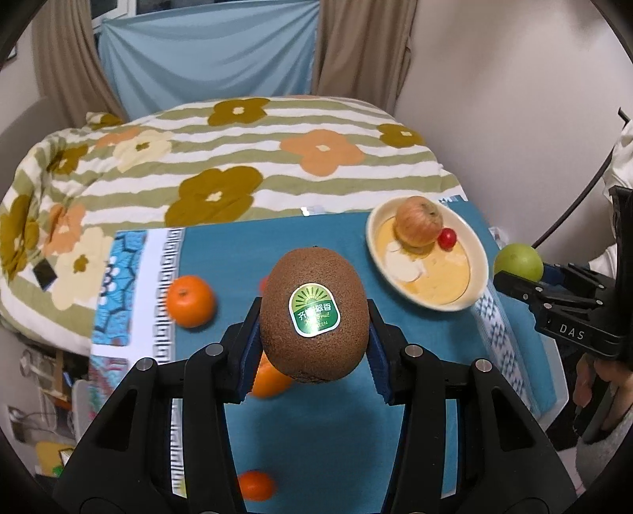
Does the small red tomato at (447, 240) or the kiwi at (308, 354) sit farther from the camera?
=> The small red tomato
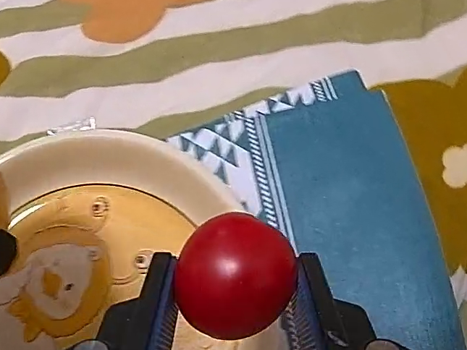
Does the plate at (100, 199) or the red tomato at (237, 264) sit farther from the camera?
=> The plate
